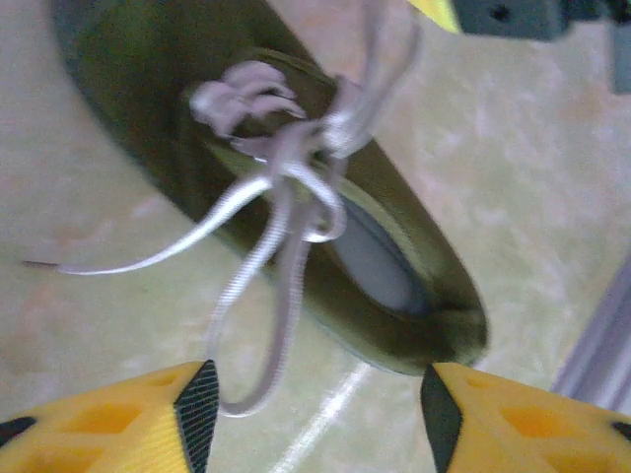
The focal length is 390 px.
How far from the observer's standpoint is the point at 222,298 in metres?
0.196

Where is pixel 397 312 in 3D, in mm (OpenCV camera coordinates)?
(41, 39, 195)

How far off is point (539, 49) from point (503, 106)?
6.6 cm

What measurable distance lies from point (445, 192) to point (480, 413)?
0.200 metres

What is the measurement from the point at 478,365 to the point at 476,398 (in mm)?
192

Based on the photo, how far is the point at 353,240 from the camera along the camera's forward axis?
19.4cm

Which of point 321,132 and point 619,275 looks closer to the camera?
point 321,132

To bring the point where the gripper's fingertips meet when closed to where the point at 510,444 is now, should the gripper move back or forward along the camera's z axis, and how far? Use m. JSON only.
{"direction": "back", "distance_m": 0.038}

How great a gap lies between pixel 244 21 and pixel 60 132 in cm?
10.1

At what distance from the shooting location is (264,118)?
139 millimetres

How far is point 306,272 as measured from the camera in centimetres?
17.4

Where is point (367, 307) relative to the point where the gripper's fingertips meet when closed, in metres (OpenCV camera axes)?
(0.023, 0.004, 0.087)

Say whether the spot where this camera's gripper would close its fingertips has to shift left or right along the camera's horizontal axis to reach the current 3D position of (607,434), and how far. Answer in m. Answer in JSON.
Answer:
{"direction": "right", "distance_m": 0.045}

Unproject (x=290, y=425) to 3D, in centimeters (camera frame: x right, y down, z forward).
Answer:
(-1.3, 9.8, 20.0)

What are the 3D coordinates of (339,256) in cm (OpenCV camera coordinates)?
(1.2, 1.0, 18.9)

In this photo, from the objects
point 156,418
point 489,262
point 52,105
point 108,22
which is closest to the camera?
point 156,418

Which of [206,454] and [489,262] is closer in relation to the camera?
[206,454]

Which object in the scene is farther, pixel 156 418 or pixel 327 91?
pixel 327 91

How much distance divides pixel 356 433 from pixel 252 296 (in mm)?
95

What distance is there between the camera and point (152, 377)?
7.9 cm

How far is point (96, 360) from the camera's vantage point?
0.176 meters

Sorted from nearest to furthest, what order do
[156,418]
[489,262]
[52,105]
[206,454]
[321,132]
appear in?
[156,418], [206,454], [321,132], [52,105], [489,262]

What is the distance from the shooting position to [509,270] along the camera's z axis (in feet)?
0.849

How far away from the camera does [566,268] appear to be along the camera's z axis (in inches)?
10.85

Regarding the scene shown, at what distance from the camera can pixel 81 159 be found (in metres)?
0.183

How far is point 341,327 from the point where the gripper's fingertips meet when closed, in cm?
8.1

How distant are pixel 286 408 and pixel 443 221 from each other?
0.145m
